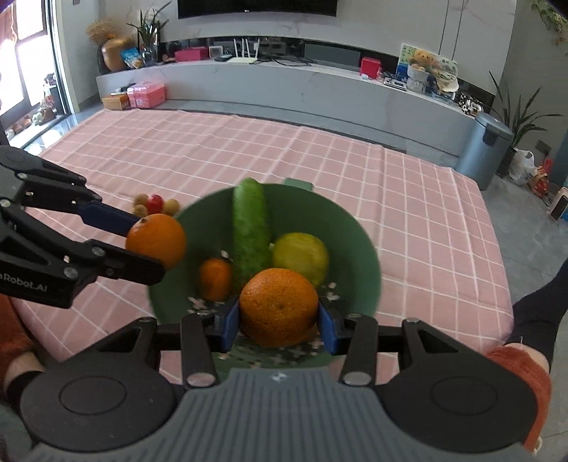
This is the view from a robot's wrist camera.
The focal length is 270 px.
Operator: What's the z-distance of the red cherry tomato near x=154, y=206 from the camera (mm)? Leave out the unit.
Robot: 332
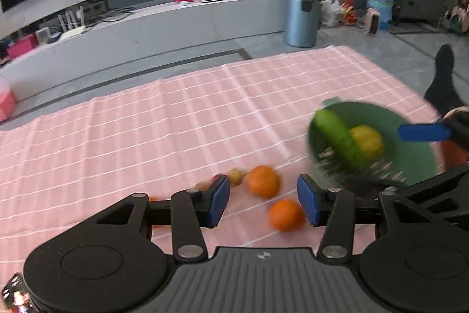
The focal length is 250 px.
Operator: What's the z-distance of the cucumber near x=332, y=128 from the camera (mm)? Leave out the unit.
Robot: 310
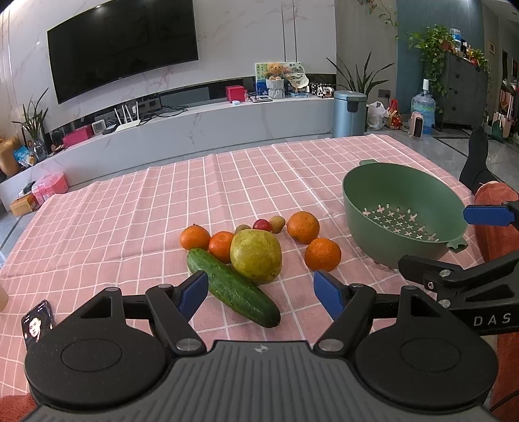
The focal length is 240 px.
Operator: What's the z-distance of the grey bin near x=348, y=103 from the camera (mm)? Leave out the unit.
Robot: 1407
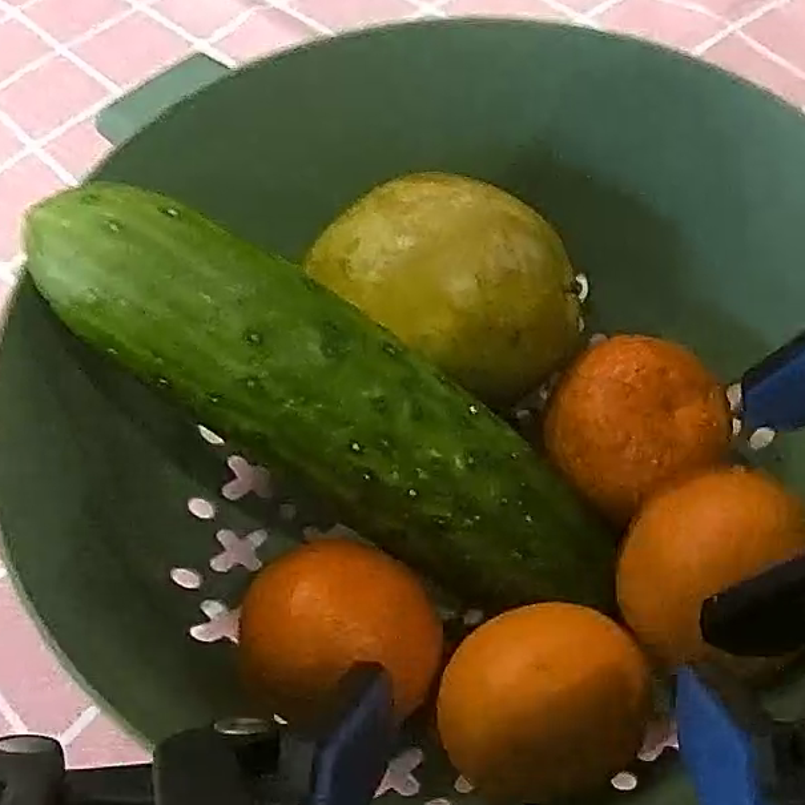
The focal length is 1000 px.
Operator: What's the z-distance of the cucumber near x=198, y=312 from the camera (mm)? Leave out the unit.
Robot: 168
